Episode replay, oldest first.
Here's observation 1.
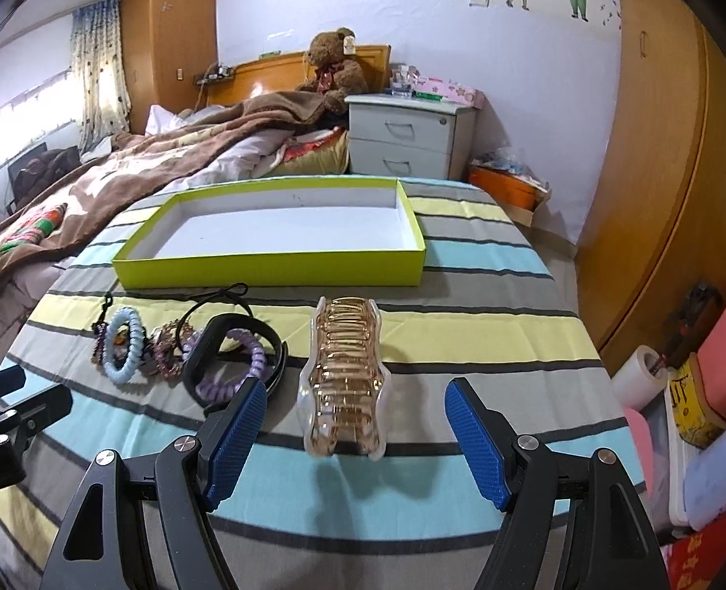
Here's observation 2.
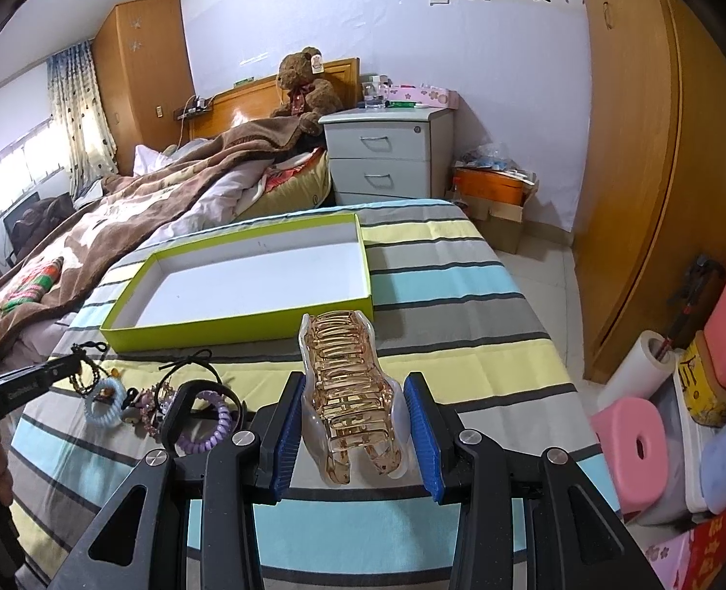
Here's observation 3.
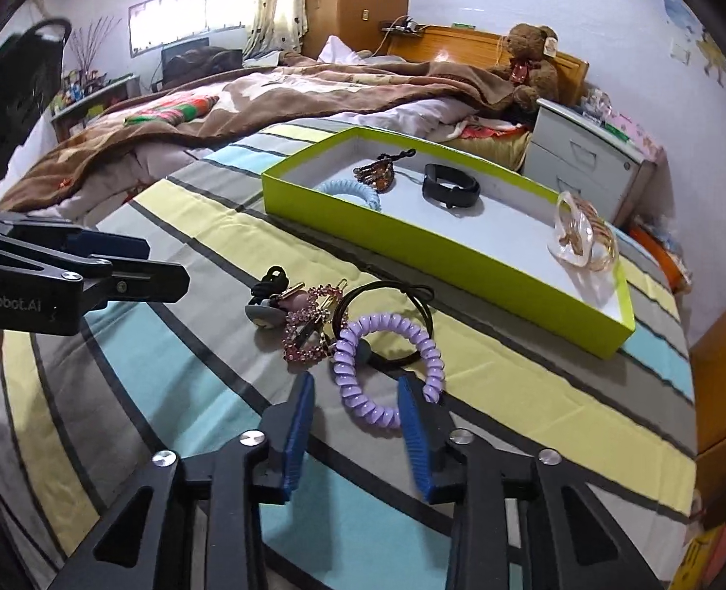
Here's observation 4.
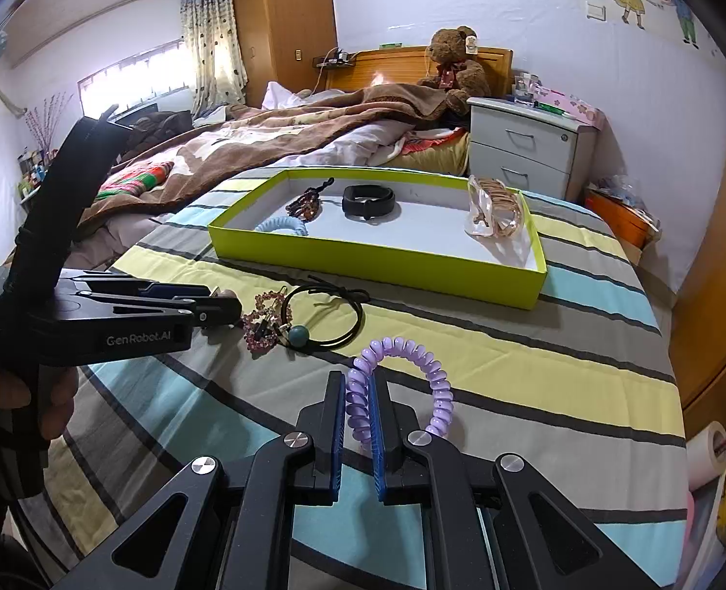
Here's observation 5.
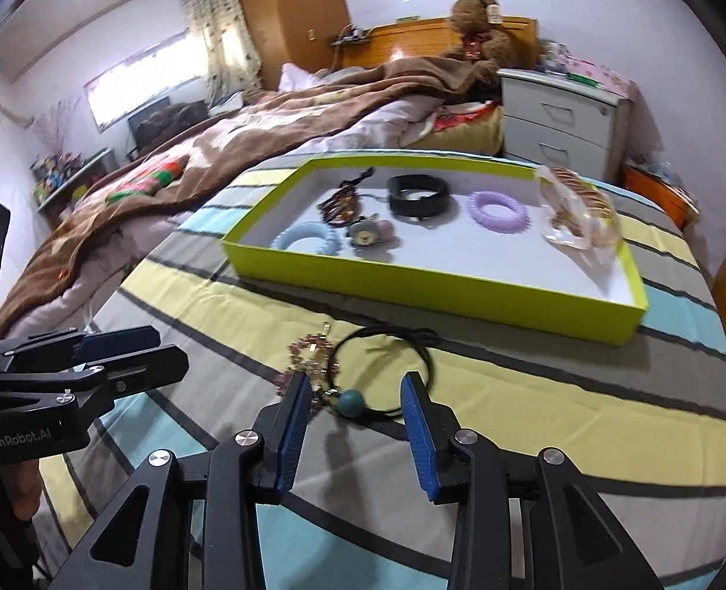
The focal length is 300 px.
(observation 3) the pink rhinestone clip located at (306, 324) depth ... 141 millimetres
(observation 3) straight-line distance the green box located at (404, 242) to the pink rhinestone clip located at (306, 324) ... 76 millimetres
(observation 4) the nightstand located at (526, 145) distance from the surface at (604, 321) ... 844 millimetres
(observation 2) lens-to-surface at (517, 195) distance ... 1017 millimetres
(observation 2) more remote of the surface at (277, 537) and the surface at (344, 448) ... the surface at (277, 537)
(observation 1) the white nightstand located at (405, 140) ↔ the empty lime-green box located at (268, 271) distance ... 891 millimetres
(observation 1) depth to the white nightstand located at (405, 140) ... 917 millimetres
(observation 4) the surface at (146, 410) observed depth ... 140 millimetres
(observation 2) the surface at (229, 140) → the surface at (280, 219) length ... 964 millimetres
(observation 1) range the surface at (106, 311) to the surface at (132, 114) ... 2661 millimetres
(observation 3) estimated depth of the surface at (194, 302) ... 158 millimetres
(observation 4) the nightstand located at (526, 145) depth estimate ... 767 millimetres
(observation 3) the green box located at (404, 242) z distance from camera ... 174 millimetres
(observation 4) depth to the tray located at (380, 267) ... 206 millimetres
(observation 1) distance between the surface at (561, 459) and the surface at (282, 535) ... 119 millimetres
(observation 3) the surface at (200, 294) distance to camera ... 163 millimetres
